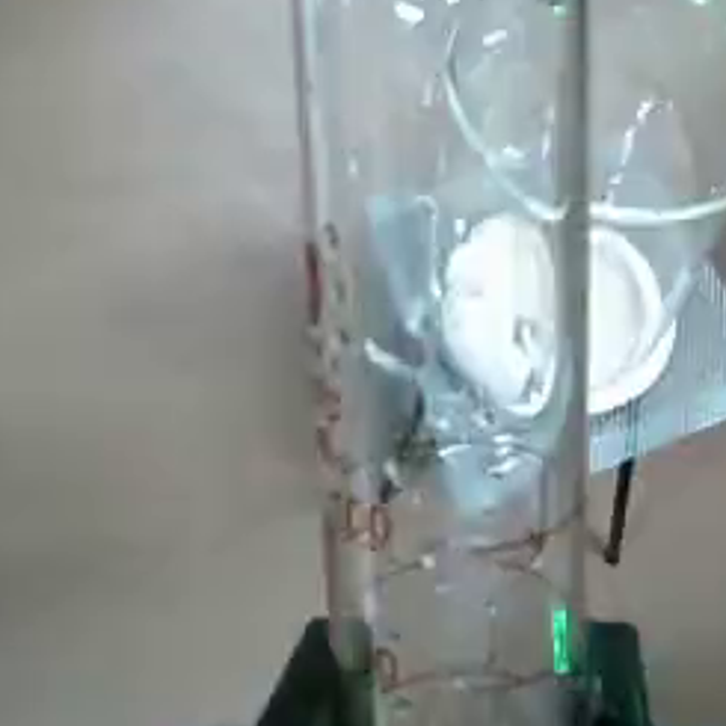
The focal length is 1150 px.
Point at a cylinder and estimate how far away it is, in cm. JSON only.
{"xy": [443, 45], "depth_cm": 11.4}
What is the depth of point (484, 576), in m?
0.129
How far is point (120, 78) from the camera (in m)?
0.585
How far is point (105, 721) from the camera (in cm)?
42.7
